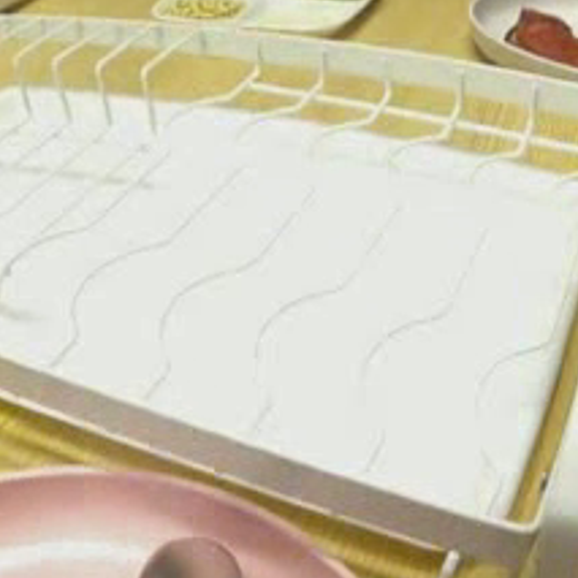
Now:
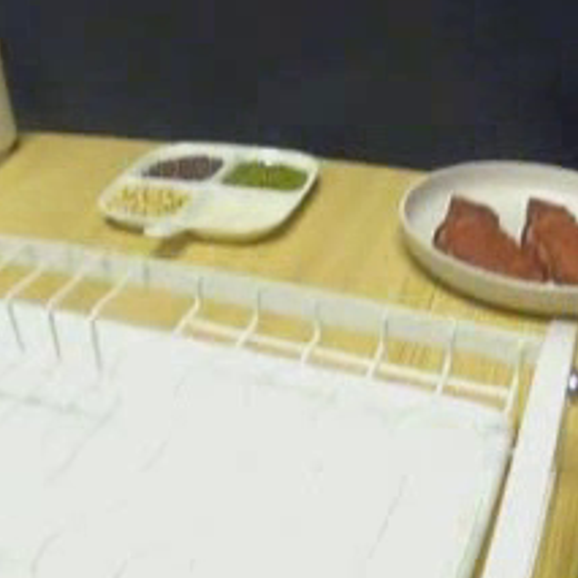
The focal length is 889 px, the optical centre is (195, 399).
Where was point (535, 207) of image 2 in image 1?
out of view
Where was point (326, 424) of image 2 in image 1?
[402, 198]
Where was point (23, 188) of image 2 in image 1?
[73, 14]
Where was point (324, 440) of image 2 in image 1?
[399, 212]
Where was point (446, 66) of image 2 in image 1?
out of view
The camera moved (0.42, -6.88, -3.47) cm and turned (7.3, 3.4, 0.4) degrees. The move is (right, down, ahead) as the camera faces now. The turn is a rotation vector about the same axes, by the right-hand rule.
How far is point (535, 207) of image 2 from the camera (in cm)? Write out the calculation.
Same point in image 1: out of view, so can't triangulate
Depth ~ 61.6 cm
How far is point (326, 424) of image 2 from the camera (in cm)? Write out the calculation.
Same point in image 1: (402, 198)
Lens distortion: too large to triangulate
Depth ~ 43.2 cm
